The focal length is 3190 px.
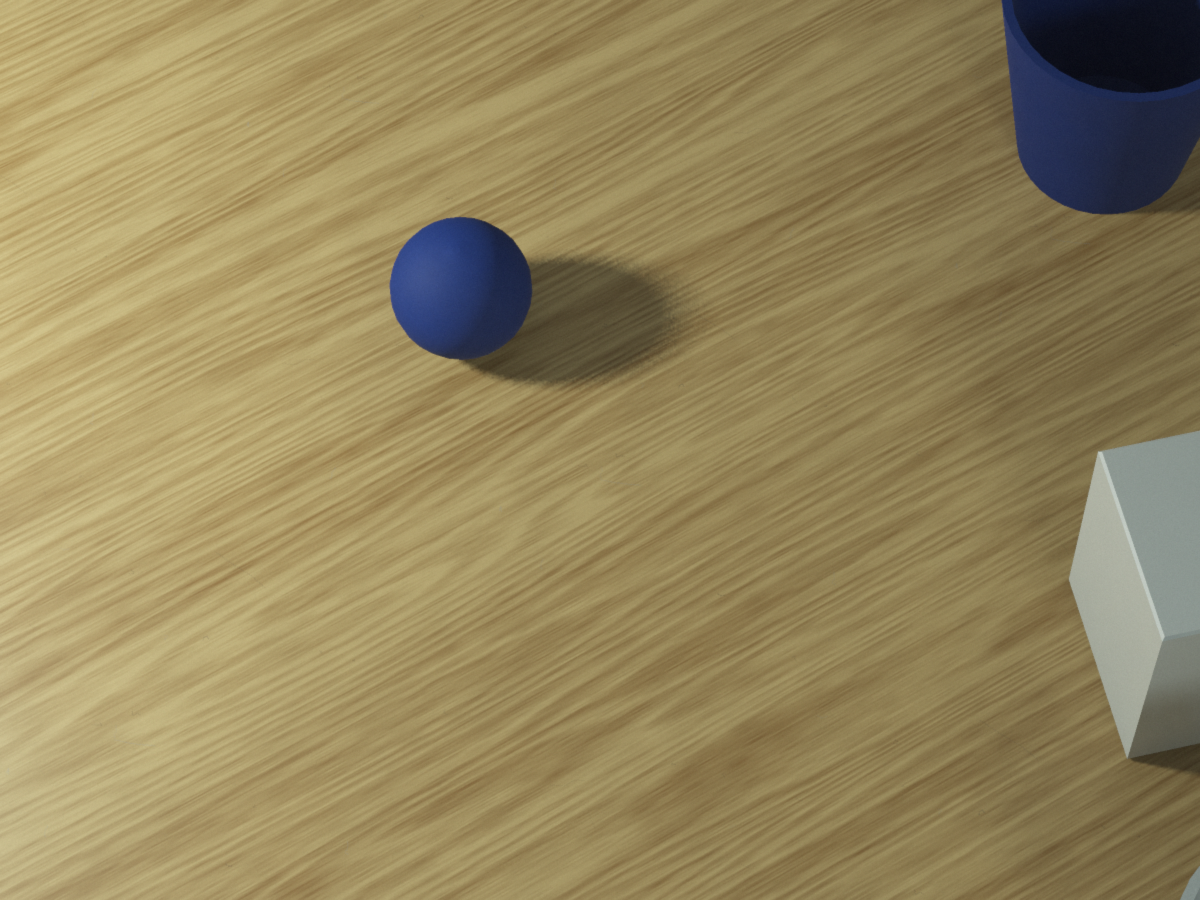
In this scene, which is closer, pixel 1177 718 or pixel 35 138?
pixel 1177 718

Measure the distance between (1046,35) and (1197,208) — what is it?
7.1cm

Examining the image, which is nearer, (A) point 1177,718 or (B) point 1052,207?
(A) point 1177,718

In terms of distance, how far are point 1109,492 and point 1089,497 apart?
2.4 centimetres

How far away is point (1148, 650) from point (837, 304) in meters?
0.176

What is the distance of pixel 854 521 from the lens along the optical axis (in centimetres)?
94.0

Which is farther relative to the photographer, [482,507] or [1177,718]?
[482,507]

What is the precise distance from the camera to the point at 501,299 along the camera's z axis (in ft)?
3.084

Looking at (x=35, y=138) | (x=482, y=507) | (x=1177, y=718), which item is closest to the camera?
(x=1177, y=718)

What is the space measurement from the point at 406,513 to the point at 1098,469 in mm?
209

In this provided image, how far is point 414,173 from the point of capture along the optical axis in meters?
1.003

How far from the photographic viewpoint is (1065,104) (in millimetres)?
931

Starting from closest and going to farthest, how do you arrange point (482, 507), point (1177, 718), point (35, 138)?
point (1177, 718), point (482, 507), point (35, 138)

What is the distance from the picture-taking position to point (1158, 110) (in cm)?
92.2

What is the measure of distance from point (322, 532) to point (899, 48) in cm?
24.8

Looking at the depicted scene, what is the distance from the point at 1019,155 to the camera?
39.27 inches

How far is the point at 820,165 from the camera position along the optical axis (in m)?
1.000

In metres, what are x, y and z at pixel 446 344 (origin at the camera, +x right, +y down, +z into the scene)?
(-0.045, -0.031, 0.945)

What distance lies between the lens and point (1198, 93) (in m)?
0.921

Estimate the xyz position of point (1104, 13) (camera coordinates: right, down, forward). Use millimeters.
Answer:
(156, -135, 988)

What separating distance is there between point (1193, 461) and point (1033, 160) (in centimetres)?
15.7

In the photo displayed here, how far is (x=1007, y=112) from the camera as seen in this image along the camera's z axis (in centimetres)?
100.8

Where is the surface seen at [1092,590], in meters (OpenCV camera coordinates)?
(0.139, 0.040, 0.900)
